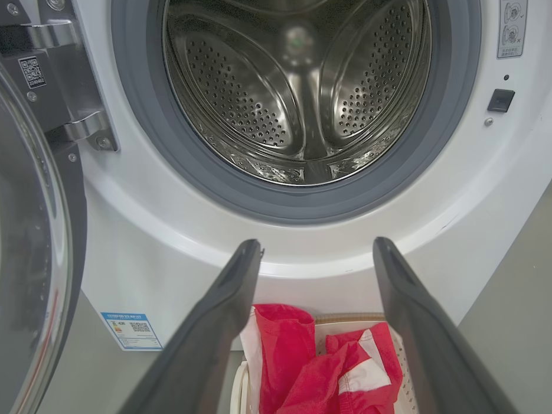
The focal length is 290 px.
- What's the depth to the spot at pixel 417,216? (Unit: mm)
- About 342mm
- What's the depth to the spot at pixel 179,172? (Unit: mm)
- About 332mm
- What's the depth to the spot at pixel 272,344? (Unit: mm)
- About 372mm
